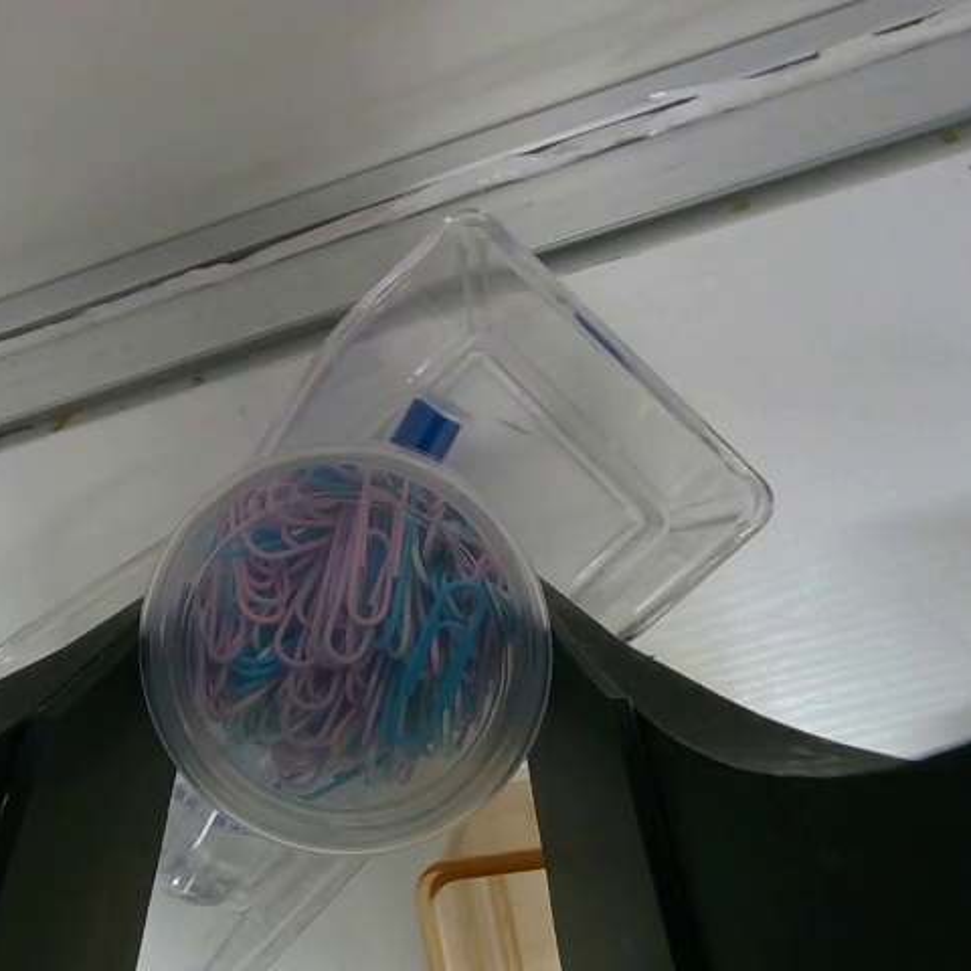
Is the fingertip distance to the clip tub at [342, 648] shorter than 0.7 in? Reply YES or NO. NO
